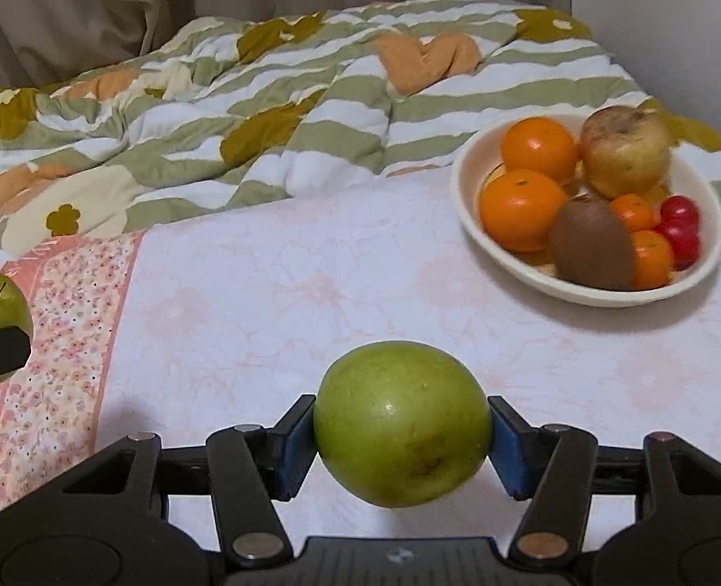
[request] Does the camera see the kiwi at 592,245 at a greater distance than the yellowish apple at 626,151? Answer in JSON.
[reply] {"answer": false}
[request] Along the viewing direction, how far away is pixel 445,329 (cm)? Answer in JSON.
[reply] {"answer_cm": 28.5}
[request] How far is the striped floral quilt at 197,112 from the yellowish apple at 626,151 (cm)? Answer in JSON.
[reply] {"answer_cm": 76.6}
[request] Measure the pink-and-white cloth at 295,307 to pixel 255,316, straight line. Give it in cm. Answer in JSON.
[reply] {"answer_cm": 2.7}
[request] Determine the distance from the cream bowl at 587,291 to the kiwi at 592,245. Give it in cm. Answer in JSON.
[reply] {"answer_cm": 2.5}
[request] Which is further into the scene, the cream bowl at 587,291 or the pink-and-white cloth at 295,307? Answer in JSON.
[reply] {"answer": "pink-and-white cloth"}
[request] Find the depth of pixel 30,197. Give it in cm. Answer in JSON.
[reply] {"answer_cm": 73.0}
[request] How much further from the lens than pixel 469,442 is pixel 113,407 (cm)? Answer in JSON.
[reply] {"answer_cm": 17.1}
